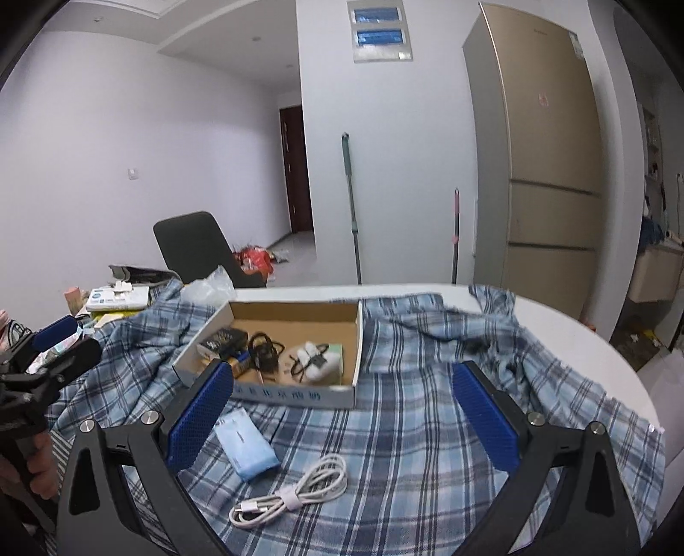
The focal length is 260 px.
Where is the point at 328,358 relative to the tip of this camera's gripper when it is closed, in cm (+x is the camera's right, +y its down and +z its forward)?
(-1.5, 4.5, 15.7)

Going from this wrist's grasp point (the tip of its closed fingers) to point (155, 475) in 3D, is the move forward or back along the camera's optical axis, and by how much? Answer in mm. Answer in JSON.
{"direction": "back", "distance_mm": 91}

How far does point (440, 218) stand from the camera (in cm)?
135.6

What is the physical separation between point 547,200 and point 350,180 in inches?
39.40

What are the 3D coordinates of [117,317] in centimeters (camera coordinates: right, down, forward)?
(-45.1, 6.5, 38.6)

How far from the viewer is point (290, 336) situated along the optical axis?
410 mm

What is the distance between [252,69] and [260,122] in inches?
35.05

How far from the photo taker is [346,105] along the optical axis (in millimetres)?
1198

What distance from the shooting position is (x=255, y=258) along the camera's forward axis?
2.469m

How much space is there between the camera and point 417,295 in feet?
1.653

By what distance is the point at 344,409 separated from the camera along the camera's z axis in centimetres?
27.7

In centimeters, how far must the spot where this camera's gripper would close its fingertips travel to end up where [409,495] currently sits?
16.1

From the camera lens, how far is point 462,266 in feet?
4.703

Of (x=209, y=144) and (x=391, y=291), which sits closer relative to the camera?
(x=391, y=291)

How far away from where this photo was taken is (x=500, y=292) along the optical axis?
45.0 cm

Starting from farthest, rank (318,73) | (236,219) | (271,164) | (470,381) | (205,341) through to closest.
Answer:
(271,164) → (236,219) → (318,73) → (205,341) → (470,381)

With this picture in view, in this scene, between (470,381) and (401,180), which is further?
(401,180)

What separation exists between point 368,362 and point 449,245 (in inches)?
49.25

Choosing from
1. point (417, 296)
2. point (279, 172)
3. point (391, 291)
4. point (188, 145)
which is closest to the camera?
point (417, 296)

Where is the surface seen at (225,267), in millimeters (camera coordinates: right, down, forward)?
(-511, -80, 1088)

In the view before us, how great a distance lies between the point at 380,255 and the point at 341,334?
1153 mm

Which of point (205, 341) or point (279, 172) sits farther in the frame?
point (279, 172)

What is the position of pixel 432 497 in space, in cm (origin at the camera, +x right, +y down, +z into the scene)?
(8.0, 18.5, 16.3)

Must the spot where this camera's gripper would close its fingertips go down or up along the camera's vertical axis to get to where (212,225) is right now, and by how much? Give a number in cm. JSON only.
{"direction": "up", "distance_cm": 29.0}

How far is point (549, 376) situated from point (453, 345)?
147 millimetres

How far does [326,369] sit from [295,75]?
3.904 m

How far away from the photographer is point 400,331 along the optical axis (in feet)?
1.331
